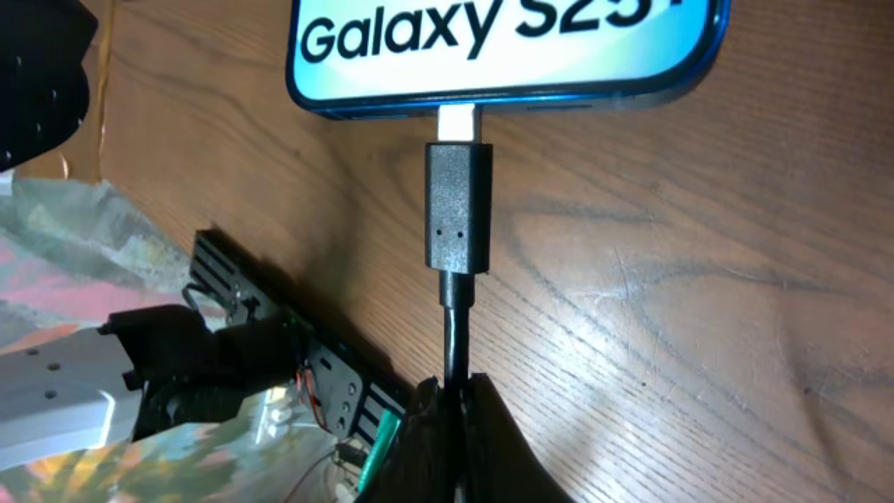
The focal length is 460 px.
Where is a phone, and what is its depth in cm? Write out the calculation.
Position in the image: (393, 57)
Edges: (288, 59), (713, 59)
Apparent size = 713 - 288 = 425 px
True size ≈ 7.4 cm
Distance = focal length · true size / apparent size = 460 · 7.4 / 425 = 8.0 cm
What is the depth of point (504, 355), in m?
0.318
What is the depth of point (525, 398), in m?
0.311
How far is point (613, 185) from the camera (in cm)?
26.6
